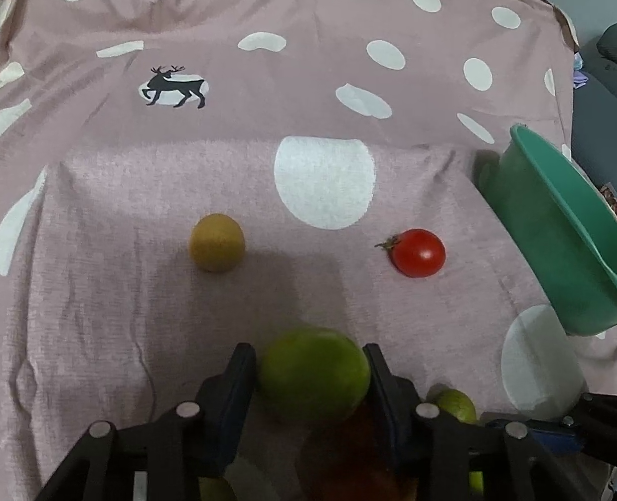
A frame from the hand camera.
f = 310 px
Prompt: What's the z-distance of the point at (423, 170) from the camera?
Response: 21 centimetres

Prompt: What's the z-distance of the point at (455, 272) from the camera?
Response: 17 centimetres

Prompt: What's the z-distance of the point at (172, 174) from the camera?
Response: 15 centimetres

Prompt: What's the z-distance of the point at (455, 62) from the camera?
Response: 44 centimetres

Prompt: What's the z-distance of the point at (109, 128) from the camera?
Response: 17 centimetres

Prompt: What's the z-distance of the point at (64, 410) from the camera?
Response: 7 centimetres

